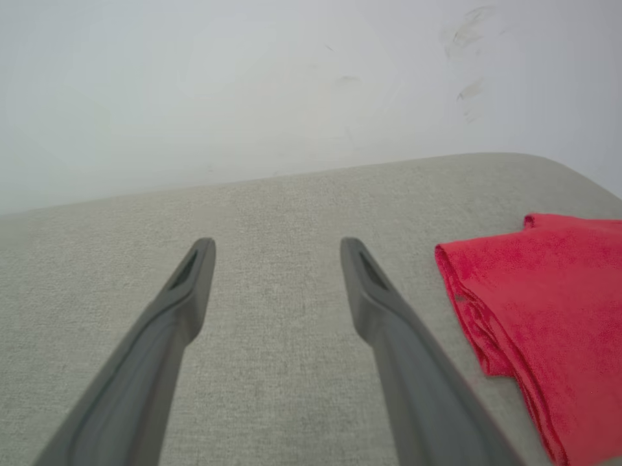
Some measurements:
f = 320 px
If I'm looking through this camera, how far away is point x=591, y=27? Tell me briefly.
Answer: Point x=591, y=27 is at a depth of 503 millimeters.
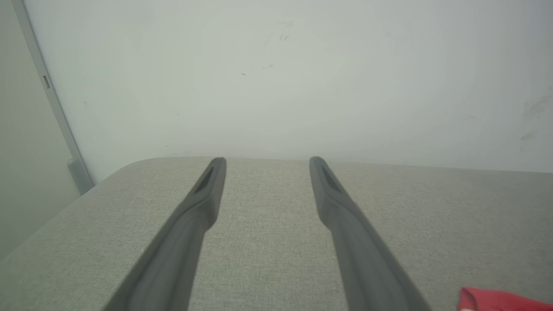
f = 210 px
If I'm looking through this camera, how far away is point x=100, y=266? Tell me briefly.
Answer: Point x=100, y=266 is at a depth of 234 millimeters.
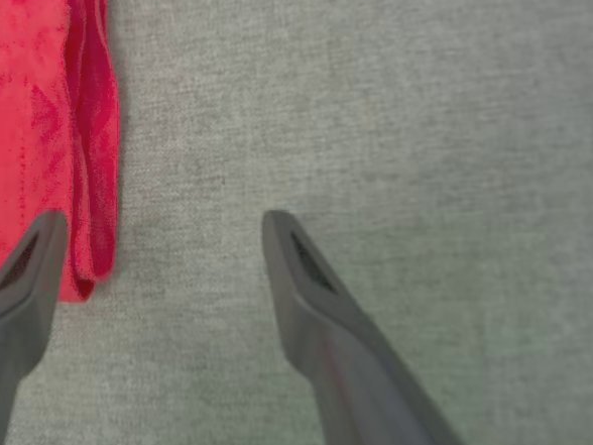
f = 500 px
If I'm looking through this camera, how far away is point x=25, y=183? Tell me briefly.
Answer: Point x=25, y=183 is at a depth of 127 millimeters.
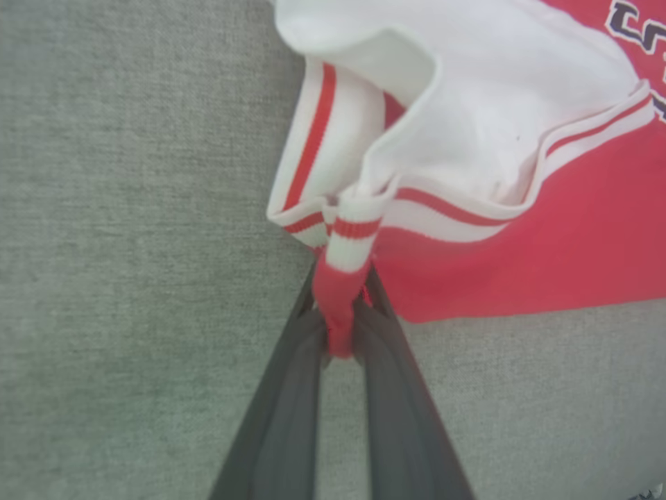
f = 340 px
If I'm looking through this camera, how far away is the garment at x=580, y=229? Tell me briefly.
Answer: The garment at x=580, y=229 is at a depth of 142 millimeters.
